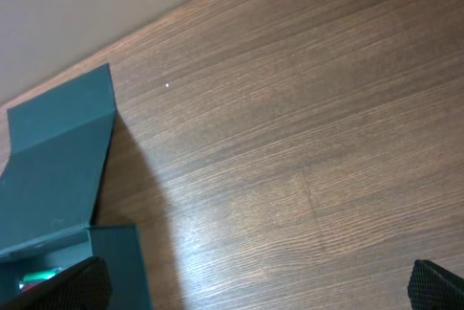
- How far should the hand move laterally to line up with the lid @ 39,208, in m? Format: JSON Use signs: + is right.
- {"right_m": -0.274}
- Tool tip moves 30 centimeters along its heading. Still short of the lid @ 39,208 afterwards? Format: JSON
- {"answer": false}
